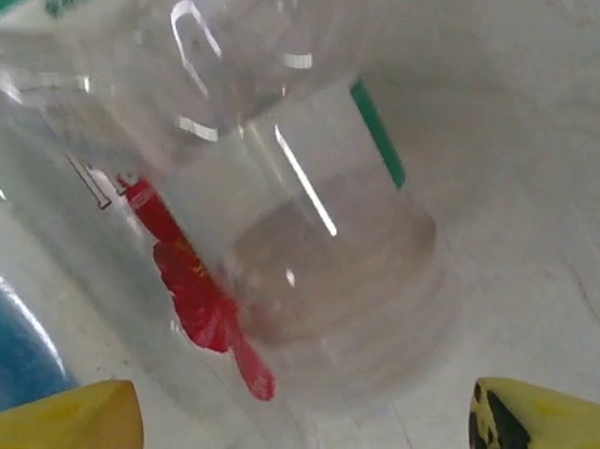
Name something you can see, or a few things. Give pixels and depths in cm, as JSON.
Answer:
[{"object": "green-labelled bottle", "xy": [270, 128], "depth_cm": 8.4}]

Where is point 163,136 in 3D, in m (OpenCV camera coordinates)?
(-0.020, -0.013, 0.084)

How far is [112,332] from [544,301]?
110 mm

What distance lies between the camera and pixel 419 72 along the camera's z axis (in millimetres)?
123

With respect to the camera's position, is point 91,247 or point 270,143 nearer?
point 270,143

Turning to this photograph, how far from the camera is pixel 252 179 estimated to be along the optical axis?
86 mm

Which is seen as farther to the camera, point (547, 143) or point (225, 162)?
point (547, 143)

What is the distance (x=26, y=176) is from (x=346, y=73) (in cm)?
8.3

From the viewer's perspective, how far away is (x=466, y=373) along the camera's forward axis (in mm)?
148

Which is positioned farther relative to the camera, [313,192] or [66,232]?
[66,232]

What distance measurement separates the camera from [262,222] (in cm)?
8.9

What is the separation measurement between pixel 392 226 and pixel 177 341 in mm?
84

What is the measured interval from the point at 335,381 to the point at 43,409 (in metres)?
0.044

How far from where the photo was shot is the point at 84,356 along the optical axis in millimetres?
162

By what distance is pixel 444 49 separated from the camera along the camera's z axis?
0.395 feet

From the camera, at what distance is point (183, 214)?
9.0cm

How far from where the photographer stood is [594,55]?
11.7cm

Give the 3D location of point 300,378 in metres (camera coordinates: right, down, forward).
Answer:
(0.000, 0.025, 0.098)
